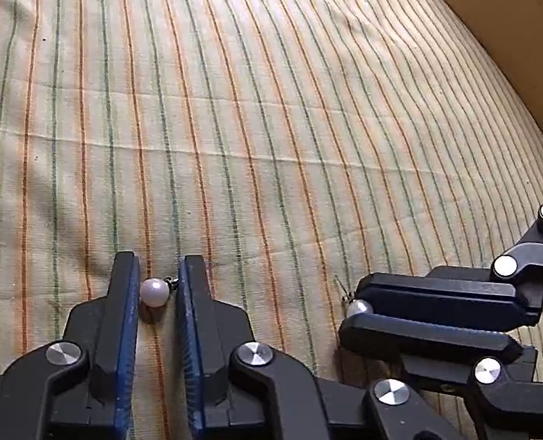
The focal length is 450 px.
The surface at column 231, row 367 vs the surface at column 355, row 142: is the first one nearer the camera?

yep

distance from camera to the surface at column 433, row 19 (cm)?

25.1

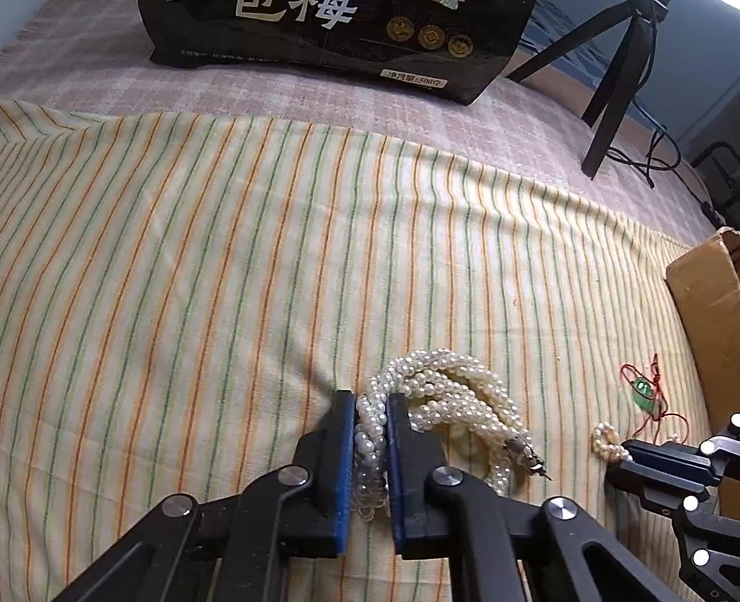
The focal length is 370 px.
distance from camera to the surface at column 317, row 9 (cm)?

16.7

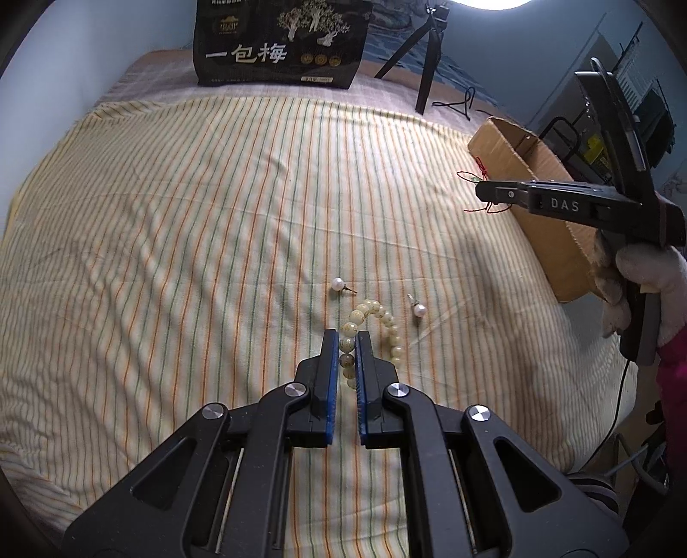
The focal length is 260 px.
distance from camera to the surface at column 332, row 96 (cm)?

31.3

